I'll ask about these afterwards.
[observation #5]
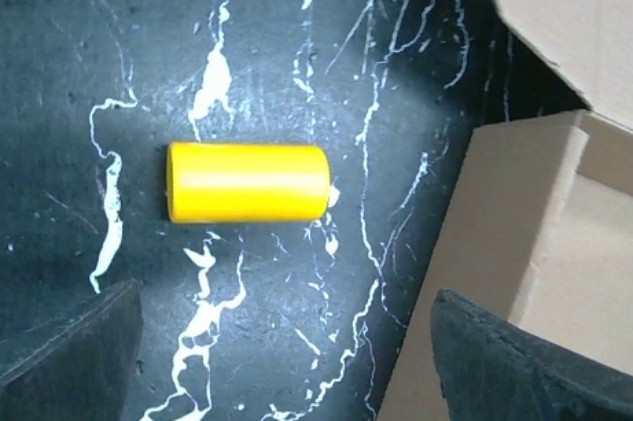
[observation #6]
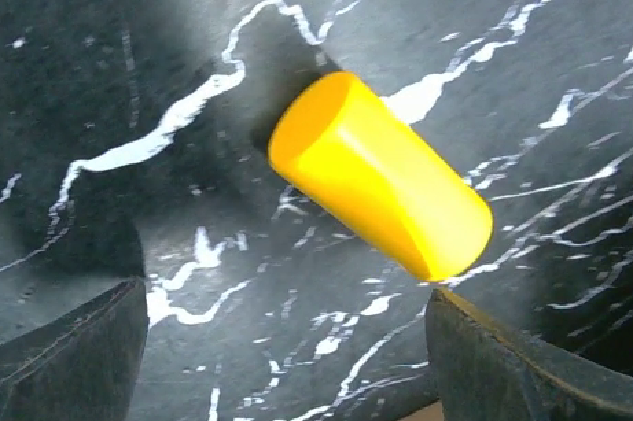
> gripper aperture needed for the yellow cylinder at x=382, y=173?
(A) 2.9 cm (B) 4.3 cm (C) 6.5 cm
A
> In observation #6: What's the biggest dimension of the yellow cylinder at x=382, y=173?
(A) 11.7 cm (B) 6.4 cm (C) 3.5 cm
B
